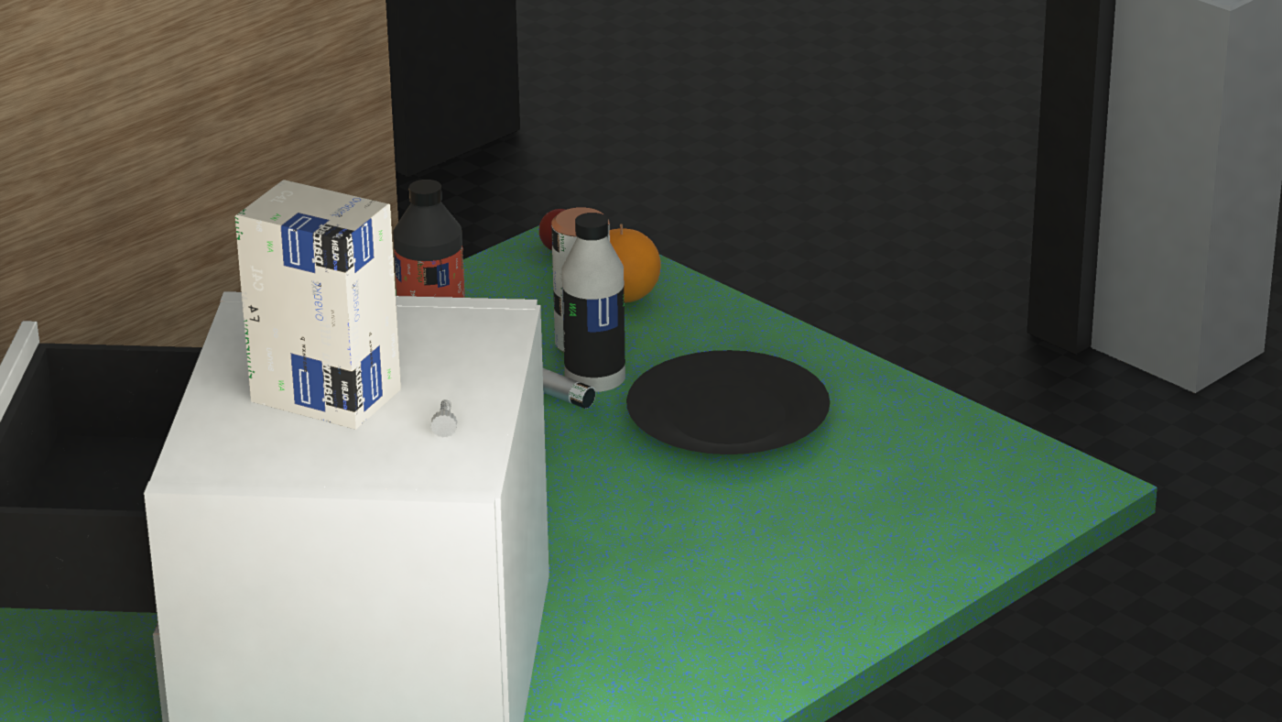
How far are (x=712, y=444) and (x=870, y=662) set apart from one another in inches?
13.42

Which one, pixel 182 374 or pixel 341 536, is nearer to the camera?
pixel 341 536

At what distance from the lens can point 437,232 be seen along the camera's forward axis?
2840 mm

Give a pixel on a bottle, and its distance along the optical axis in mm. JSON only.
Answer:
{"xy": [428, 246], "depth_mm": 2837}

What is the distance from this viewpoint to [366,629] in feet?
7.339

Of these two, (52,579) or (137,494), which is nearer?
(52,579)

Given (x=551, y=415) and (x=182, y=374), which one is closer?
(x=182, y=374)

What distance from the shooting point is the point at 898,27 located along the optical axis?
537.6cm

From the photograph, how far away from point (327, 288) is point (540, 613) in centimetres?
40.7

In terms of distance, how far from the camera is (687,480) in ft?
8.792

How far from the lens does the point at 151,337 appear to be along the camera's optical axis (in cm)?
317.6

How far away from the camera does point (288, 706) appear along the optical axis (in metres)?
2.277

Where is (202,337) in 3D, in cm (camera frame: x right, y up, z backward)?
(-46.0, 2.5, -322.7)

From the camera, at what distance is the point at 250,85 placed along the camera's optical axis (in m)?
3.149

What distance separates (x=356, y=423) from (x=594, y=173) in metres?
2.657

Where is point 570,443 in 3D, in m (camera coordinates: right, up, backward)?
(-0.063, -0.074, -2.735)

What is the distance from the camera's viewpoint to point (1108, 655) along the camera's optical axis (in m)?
3.743

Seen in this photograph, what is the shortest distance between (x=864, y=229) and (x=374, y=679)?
2.554 meters
